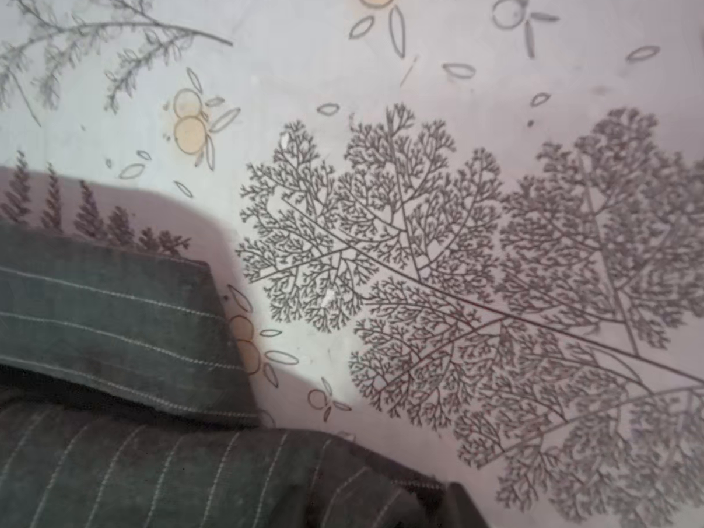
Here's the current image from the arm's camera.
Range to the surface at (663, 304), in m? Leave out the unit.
0.086
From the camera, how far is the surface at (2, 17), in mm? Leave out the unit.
139
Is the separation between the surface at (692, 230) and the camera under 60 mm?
nope
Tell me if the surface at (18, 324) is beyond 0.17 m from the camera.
nope
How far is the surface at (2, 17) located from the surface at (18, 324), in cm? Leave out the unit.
9.5
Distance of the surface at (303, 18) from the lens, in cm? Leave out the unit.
10.9
